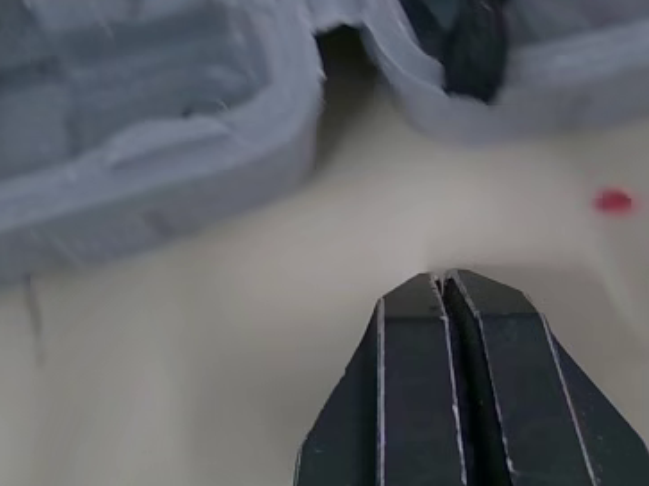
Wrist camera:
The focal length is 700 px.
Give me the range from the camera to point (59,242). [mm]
About 98 mm from the camera.
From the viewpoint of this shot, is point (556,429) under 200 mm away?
yes
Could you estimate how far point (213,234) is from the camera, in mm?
108 mm.
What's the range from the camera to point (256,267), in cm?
Maybe 10.5 cm.
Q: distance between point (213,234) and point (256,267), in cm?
Straight line: 0.9 cm.
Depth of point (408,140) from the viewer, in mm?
111 mm.
